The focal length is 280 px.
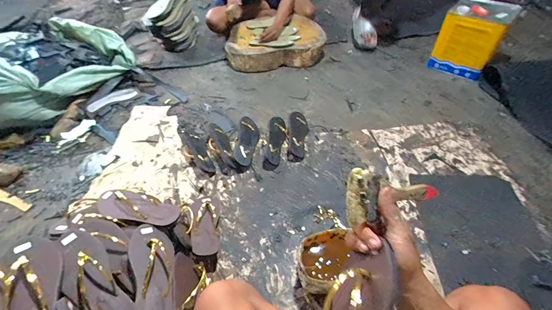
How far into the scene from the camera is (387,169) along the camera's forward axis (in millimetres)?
916

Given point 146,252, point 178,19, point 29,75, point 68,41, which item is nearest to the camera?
point 146,252

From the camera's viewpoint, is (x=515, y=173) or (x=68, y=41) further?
(x=68, y=41)

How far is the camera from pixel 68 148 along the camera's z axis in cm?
108.9

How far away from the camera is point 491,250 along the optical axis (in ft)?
2.35

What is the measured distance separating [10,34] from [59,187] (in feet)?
2.86

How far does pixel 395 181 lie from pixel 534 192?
378 millimetres

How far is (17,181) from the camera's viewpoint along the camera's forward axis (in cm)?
98.9

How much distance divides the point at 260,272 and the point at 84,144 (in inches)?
35.05

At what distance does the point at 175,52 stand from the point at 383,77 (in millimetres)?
1153

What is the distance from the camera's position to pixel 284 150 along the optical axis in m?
1.01

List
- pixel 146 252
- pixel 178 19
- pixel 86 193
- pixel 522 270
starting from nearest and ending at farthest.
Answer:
pixel 146 252, pixel 522 270, pixel 86 193, pixel 178 19

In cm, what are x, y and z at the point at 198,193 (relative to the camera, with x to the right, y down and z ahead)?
(-25.9, 12.7, 91.7)

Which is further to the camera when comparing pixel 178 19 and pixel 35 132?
pixel 178 19

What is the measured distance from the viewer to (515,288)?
65.6 centimetres

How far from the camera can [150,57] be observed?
1.58 metres

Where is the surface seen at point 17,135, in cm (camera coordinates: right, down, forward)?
(-116.5, -8.9, 124.3)

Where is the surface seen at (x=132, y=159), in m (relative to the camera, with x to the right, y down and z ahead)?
(-0.538, 0.016, 1.035)

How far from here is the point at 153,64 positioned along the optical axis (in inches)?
58.71

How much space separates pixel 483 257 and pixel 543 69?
953 mm

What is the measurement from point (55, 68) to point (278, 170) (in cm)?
110.5

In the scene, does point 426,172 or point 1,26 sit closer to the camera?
point 426,172

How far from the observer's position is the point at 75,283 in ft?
1.77
